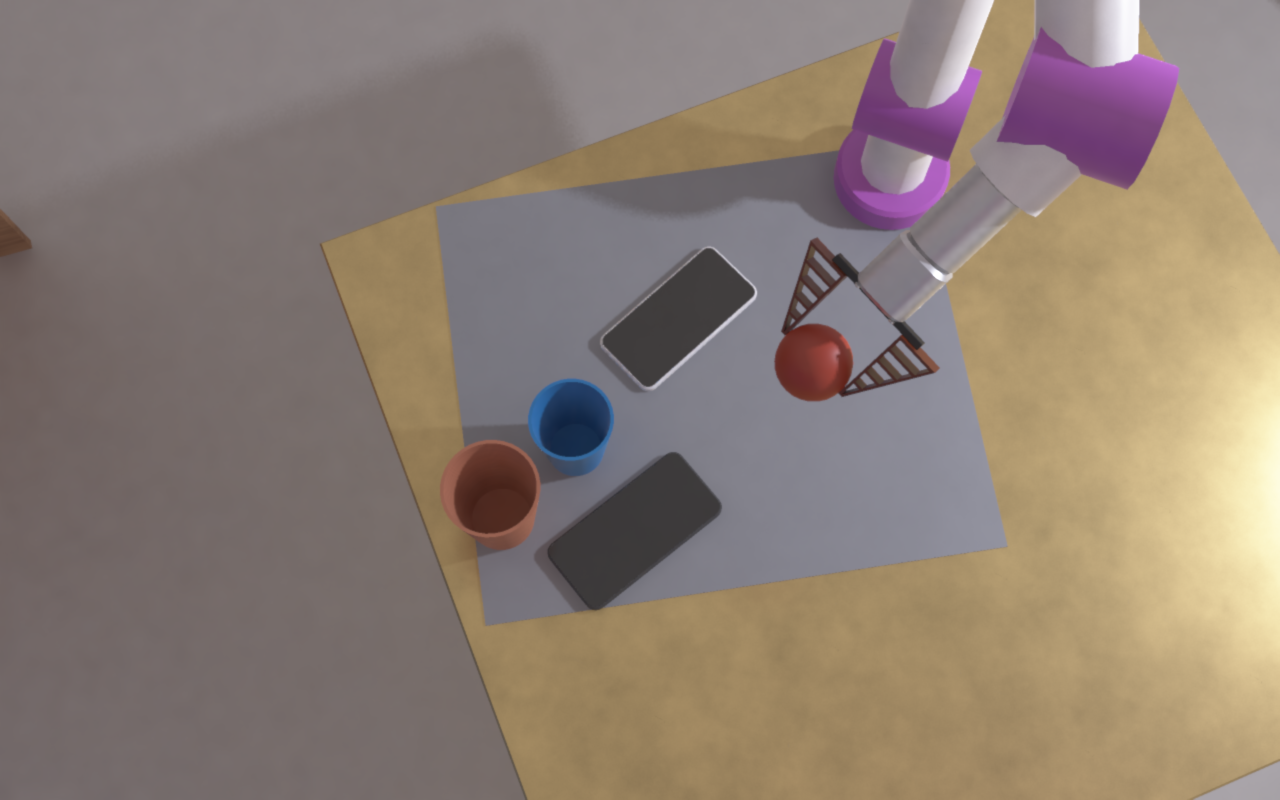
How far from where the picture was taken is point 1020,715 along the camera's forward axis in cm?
127.4

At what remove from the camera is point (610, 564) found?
1308 millimetres

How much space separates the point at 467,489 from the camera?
1295 millimetres

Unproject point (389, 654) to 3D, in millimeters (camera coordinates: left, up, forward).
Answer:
(348, -354, 2039)

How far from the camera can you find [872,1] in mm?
2365

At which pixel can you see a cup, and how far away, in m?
[571,425], 1.353 m

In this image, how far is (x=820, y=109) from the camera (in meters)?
1.461

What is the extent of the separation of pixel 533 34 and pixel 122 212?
698 mm

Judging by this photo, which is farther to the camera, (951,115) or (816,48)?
(816,48)

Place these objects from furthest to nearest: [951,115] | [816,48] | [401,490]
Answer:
[816,48], [401,490], [951,115]

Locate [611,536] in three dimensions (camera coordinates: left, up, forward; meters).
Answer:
(0.026, -0.123, 1.316)

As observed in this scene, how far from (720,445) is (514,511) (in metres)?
0.198

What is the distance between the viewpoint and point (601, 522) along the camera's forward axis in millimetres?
1320

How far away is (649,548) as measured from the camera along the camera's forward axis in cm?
131.2

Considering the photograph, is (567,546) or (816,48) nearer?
(567,546)

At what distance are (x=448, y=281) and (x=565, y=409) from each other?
0.187m

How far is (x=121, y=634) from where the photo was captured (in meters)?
2.050

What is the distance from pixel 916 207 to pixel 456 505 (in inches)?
20.28
